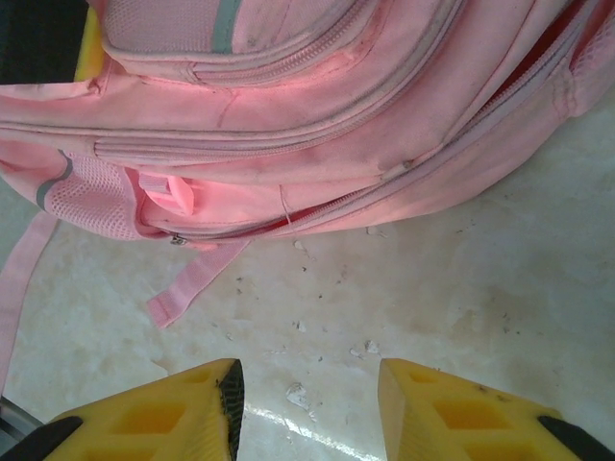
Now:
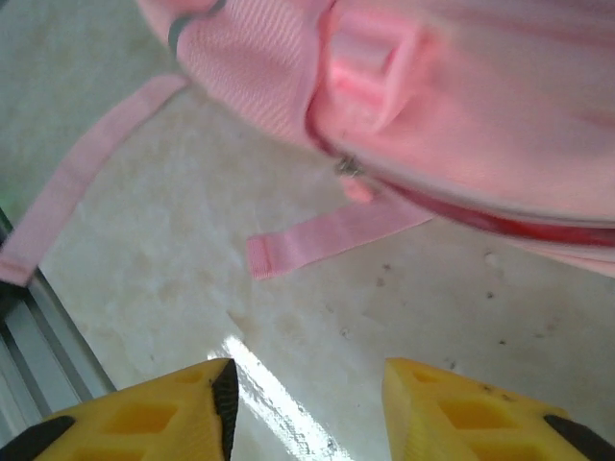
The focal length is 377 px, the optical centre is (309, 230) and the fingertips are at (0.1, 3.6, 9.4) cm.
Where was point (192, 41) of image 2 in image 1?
[55, 196]
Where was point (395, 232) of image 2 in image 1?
[236, 255]
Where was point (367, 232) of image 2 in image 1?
[220, 263]
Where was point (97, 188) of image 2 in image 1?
[28, 313]
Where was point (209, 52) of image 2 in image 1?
[67, 200]
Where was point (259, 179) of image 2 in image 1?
[141, 255]
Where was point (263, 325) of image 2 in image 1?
[177, 357]
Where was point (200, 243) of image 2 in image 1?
[116, 319]
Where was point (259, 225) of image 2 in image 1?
[152, 288]
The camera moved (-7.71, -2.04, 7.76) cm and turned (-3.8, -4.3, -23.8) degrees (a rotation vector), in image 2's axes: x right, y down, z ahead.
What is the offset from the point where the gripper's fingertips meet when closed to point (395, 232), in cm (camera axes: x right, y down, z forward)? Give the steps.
Match in image 1: (236, 255)
Lens distortion: small
With the camera's turn undone = (236, 255) rotated by (3.8, 4.3, 23.8) degrees = (265, 205)
Shift in x = 265 - 395 = -130 px
Pixels from centre = 265 - 309 = -44 px
Depth = (focal length * move right - pixels from centre * move ahead) / shift = (377 * (-7.71) - (-44) * 7.76) / (-130) = (-2906.67 - (-341.44)) / (-130) = -2565.23 / (-130) = 19.7 cm
Right of the camera = (x - centre x) * depth / focal length = (395 - 309) * 19.7 / 377 = 4.5 cm
Down from the camera = (y - centre y) * depth / focal length = (232 - 230) * 19.7 / 377 = 0.1 cm
From the fingertips = (right, down, depth) - fingertips = (4.5, 0.1, 19.7) - (0.1, 3.6, 9.4) = (4.4, -3.5, 10.3) cm
Is that point where the fingertips would close? no
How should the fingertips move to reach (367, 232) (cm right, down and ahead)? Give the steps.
Match in image 1: (220, 263)
Lens distortion: small
With the camera's turn undone = (220, 263) rotated by (3.8, 4.3, 23.8) degrees = (248, 206)
Shift in x = 248 - 367 = -119 px
Pixels from centre = 248 - 309 = -61 px
Depth = (focal length * move right - pixels from centre * move ahead) / shift = (377 * (-7.71) - (-61) * 7.76) / (-119) = (-2906.67 - (-473.36)) / (-119) = -2433.31 / (-119) = 20.4 cm
Right of the camera = (x - centre x) * depth / focal length = (367 - 309) * 20.4 / 377 = 3.1 cm
Down from the camera = (y - centre y) * depth / focal length = (232 - 230) * 20.4 / 377 = 0.1 cm
From the fingertips = (right, down, depth) - fingertips = (3.1, 0.1, 20.4) - (0.1, 3.6, 9.4) = (3.0, -3.5, 11.0) cm
Is that point where the fingertips would close? no
